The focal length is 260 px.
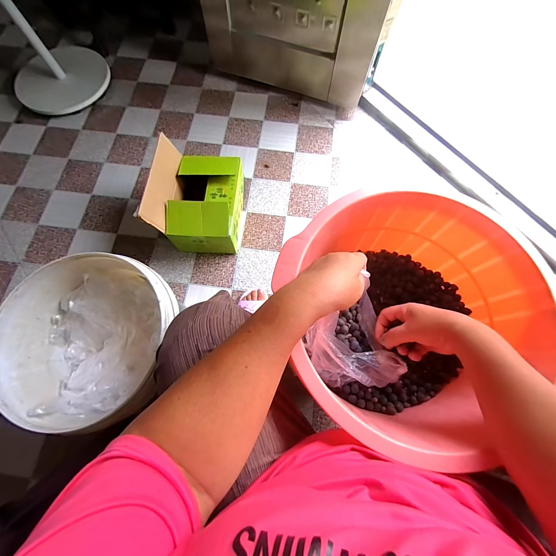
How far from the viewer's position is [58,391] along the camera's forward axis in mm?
509

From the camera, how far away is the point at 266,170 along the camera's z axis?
3.168 feet

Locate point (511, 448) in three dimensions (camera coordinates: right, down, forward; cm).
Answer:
(23.1, 16.9, 26.1)

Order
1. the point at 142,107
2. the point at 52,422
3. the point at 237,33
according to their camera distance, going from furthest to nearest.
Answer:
the point at 142,107
the point at 237,33
the point at 52,422

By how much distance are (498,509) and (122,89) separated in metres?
1.54

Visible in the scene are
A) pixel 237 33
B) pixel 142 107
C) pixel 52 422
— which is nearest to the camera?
pixel 52 422

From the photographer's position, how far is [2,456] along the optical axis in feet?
2.14

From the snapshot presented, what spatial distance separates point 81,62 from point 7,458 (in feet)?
4.55

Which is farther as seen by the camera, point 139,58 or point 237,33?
point 139,58

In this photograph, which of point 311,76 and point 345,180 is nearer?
point 345,180

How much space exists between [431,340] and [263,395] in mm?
245

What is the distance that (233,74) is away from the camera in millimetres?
1095

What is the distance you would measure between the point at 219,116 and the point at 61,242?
737 mm

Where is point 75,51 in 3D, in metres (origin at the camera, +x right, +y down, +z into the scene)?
(-0.810, -0.905, 1.052)

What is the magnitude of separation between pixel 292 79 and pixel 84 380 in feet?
4.18

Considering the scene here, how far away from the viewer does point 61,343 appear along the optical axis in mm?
557

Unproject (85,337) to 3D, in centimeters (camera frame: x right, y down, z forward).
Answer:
(-42.4, 13.2, 58.1)

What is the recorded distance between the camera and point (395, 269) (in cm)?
52.2

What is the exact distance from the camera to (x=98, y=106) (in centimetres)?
105.0

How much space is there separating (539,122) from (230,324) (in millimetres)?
1276

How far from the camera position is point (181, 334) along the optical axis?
1.056ft

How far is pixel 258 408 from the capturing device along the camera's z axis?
26.0 centimetres

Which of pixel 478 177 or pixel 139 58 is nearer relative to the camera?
pixel 478 177
